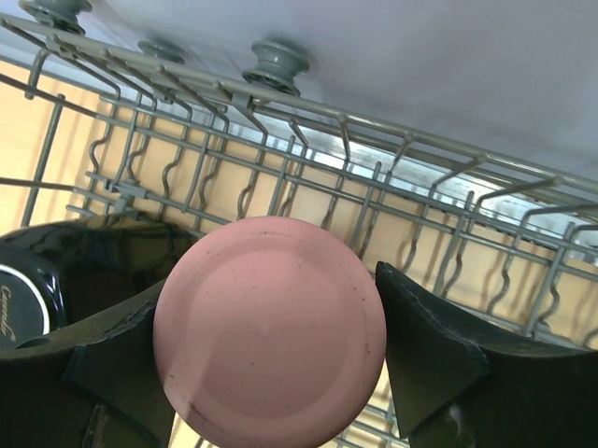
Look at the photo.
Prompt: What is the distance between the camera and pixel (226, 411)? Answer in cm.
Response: 9.8 cm.

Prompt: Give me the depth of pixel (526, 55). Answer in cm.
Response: 11.5 cm.

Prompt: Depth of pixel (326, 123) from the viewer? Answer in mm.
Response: 197 mm.

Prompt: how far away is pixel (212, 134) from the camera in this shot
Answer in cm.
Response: 25.9 cm.

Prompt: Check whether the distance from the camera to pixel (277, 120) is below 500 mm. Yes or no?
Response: Yes.

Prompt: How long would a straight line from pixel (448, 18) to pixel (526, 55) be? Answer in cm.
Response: 2.8 cm.

